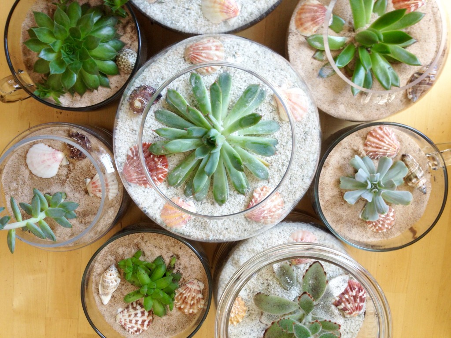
For a two-finger grasp, how wide is the ridged clam shell at (151,164)? Give it in centimeters. Answer: Maybe 3.3 centimeters.
Q: distance between the glass rim at (341,138) and the round glass terrarium at (221,134)? Give it in centimeters. Answer: Around 11.9 centimeters, point to point.
How far should the jaws open to grab the glass rim at (341,138)? Give it in centimeters. Answer: Probably around 10.8 centimeters.
